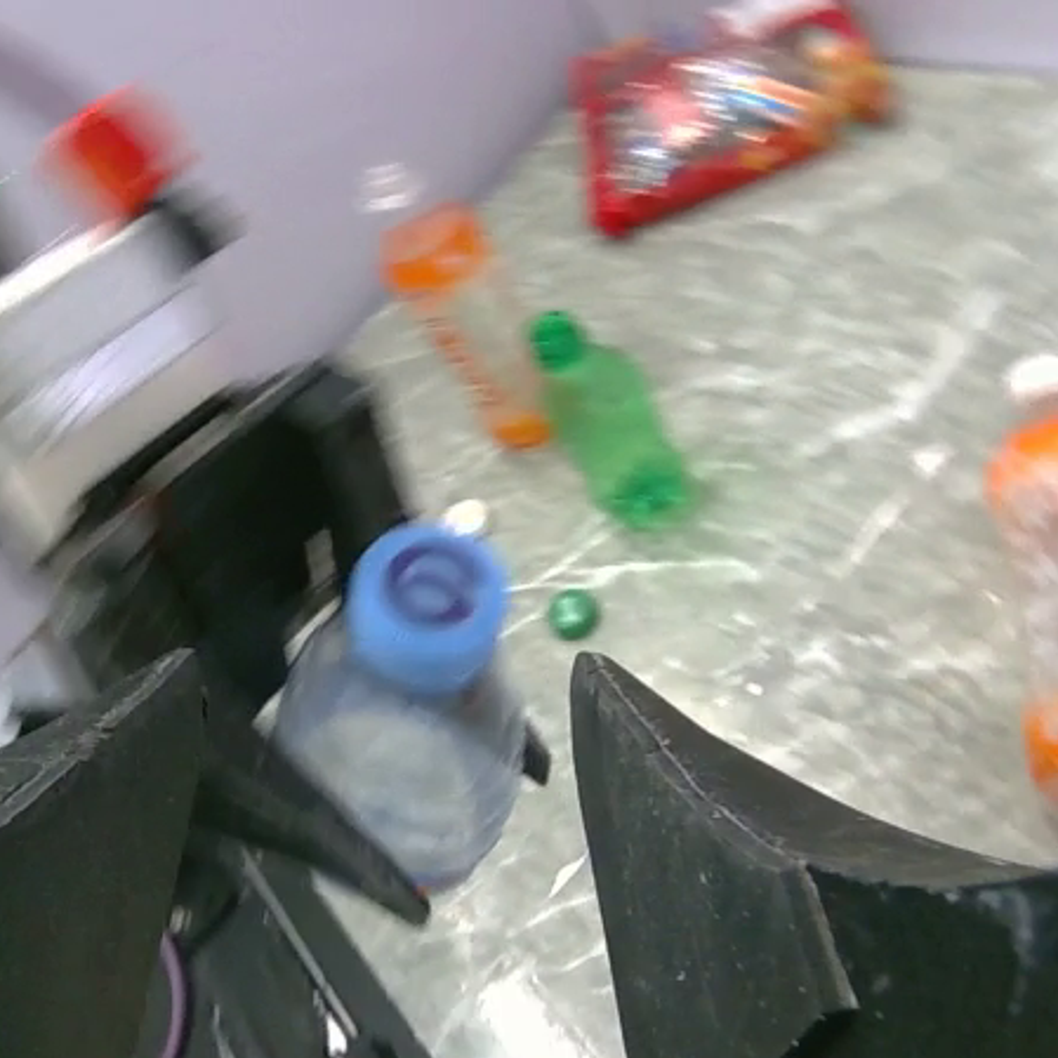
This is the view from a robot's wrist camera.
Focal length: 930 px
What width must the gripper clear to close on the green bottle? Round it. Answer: 5 centimetres.
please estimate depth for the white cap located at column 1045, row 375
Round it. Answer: 45 centimetres.
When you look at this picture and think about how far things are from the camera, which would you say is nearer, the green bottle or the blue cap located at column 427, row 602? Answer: The blue cap.
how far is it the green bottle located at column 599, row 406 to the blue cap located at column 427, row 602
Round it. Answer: 34 centimetres.
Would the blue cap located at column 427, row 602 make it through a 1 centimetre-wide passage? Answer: No.
